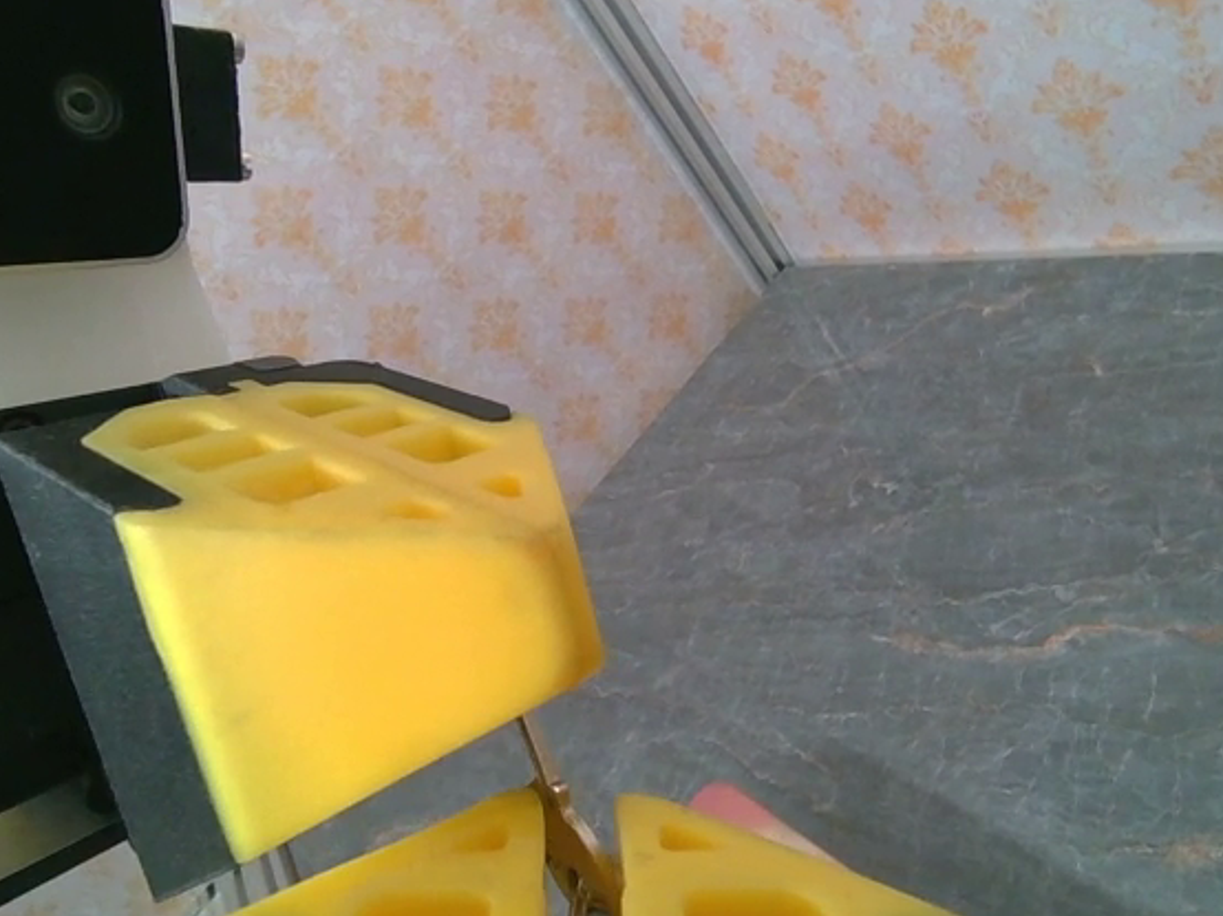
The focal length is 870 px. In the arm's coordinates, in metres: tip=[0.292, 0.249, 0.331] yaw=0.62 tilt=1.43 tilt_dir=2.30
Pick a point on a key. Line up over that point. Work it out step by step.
Key: at (564, 824)
Where the gripper would land: (590, 836)
Gap right in the image ~ 0.002 m
Gap up in the image ~ -0.003 m
Image right, in the arm's axes = (cos(yaw), sin(yaw)) = (cos(0.62), sin(0.62)) = (0.814, 0.581)
Image up, in the arm's axes = (-sin(yaw), cos(yaw)) = (-0.581, 0.814)
Move = gap right * image right + gap up * image up = 0.002 * (0.814, 0.581) + (-0.003) * (-0.581, 0.814) = (0.003, -0.001) m
Target = tip + move = (0.292, 0.249) + (0.003, -0.001) = (0.295, 0.248) m
Length of the move = sqrt(0.003**2 + (-0.001)**2) = 0.003 m
Lined up before the move (within 0.02 m)? 0.003 < 0.02, so yes
